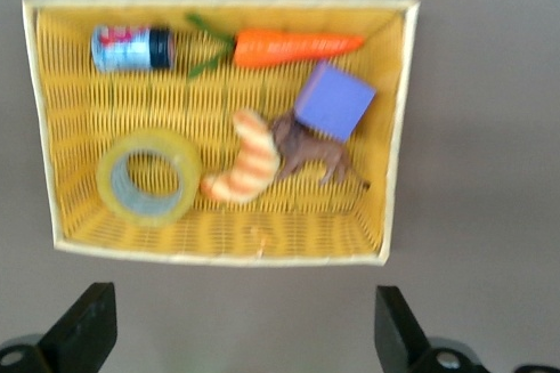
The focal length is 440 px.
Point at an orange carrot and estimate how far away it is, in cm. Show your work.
Location: (259, 47)
Edge pixels: (235, 48), (357, 48)
Size in the image = 357 - 235 = 122 px
True size: about 13.3 cm
Distance from the camera = focal length * true size / size in the image = 440 * 13.3 / 122 = 48.0 cm
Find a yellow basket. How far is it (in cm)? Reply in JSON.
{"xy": [302, 221], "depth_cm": 54.1}
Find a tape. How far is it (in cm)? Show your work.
Location: (143, 208)
Edge pixels: (96, 177), (200, 177)
Size in the image = 200 - 96 = 104 px
True size: about 12.6 cm
Distance from the camera = focal length * true size / size in the image = 440 * 12.6 / 104 = 53.3 cm
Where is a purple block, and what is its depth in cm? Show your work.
Location: (333, 102)
Edge pixels: (305, 86), (360, 119)
Size in the image = sqrt((360 - 305)^2 + (119 - 86)^2) = 64 px
True size: about 6.7 cm
Distance from the camera = focal length * true size / size in the image = 440 * 6.7 / 64 = 46.1 cm
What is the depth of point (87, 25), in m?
0.468
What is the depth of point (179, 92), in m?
0.516
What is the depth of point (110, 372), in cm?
62.4
